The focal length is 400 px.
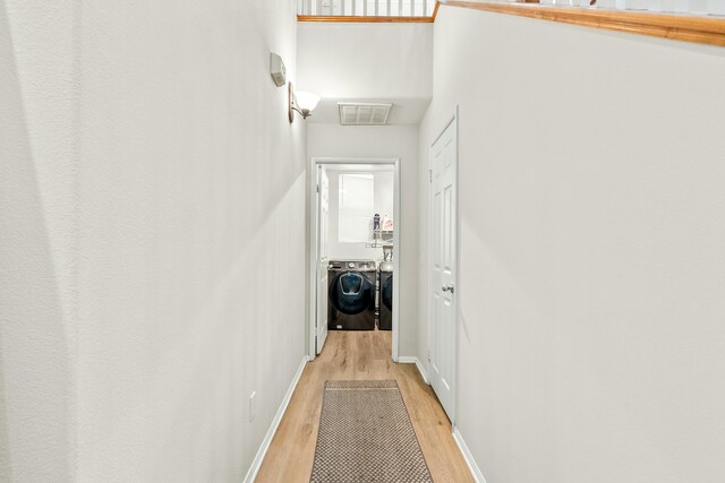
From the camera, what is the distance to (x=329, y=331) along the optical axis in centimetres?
541

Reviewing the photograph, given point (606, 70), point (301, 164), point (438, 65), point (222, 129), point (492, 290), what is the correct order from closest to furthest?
1. point (606, 70)
2. point (222, 129)
3. point (492, 290)
4. point (438, 65)
5. point (301, 164)

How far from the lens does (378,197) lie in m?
6.56

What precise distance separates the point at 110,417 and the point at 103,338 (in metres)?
0.18

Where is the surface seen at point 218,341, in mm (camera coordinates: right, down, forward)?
(-537, 371, 1481)

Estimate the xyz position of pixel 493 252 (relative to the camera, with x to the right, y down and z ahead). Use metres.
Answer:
(0.60, 0.05, 1.81)

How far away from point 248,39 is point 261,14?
0.35 m

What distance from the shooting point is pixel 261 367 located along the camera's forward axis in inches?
84.4

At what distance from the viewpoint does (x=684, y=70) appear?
0.77 meters

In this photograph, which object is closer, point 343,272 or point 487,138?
point 487,138

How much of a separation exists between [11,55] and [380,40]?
324 centimetres

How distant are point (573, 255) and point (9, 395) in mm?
1273

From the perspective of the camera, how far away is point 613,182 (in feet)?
3.15

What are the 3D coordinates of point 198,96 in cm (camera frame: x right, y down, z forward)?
(-54, -47, 130)

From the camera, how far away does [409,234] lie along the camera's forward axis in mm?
4008

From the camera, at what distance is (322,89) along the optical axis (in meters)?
3.39

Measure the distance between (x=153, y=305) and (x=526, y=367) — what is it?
1.24m

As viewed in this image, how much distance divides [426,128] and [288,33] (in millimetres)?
1406

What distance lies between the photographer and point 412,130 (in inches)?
159

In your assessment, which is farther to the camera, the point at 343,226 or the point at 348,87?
the point at 343,226

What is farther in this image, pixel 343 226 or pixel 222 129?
pixel 343 226

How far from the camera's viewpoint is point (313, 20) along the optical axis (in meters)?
3.40

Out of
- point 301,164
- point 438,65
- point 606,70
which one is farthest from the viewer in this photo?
point 301,164
